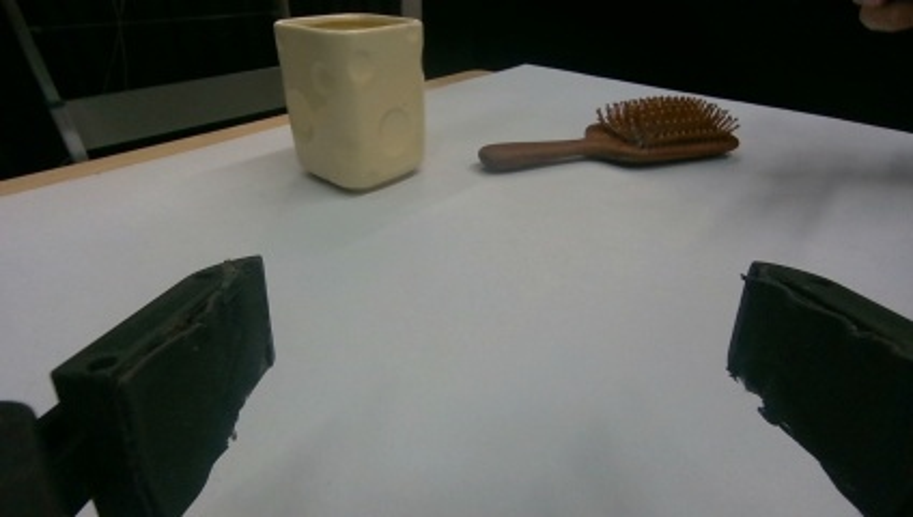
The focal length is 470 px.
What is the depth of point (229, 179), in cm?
36.6
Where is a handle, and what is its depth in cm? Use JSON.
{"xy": [511, 156], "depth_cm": 37.8}
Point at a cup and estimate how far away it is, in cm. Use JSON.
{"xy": [349, 54], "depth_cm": 28.9}
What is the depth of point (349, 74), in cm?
29.5
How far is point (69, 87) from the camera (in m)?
1.360
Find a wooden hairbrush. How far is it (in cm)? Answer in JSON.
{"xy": [664, 128], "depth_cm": 40.0}
